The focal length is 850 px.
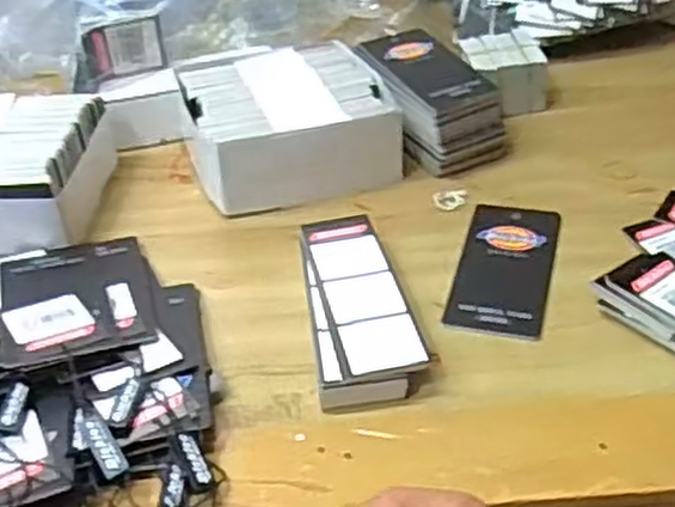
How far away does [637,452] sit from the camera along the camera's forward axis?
1.145 ft

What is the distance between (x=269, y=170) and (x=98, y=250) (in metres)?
0.106

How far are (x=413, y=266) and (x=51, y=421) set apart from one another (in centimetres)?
19.8

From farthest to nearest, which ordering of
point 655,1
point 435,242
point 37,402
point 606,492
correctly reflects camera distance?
point 655,1
point 435,242
point 37,402
point 606,492

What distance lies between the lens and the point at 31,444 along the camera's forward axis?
35.6cm

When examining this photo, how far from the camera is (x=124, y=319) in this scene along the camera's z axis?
1.352 feet

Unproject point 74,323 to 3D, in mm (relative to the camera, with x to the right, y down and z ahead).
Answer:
(-123, 33, 402)

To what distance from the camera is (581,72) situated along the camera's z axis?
626mm

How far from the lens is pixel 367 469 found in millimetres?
354

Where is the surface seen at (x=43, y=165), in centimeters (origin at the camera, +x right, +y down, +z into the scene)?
(-16.1, -4.8, 47.3)

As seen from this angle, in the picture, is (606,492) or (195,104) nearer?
(606,492)

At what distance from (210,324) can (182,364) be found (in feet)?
0.154

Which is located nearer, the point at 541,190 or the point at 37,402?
the point at 37,402

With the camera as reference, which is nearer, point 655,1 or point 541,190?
point 541,190

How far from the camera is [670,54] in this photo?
0.649 meters

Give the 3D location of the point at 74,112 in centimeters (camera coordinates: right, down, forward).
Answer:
(-15.9, -8.5, 52.1)

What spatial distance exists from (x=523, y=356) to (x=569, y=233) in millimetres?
101

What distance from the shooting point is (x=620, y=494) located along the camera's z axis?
1.098ft

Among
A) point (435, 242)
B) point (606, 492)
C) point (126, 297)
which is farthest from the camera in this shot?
point (435, 242)

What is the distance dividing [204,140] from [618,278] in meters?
0.243

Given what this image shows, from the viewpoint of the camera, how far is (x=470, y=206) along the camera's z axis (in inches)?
19.61

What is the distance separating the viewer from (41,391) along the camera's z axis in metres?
0.380

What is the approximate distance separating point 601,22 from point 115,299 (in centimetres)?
41.2
